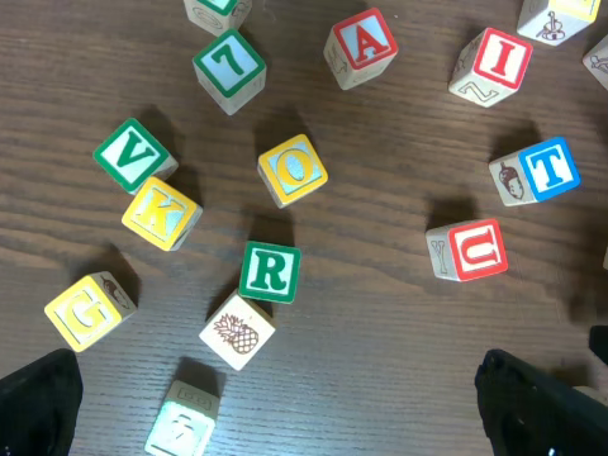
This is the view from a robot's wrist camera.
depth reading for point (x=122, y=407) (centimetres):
23.6
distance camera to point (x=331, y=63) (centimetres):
25.4
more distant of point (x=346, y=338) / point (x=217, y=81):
point (x=346, y=338)
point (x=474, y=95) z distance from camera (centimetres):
26.2
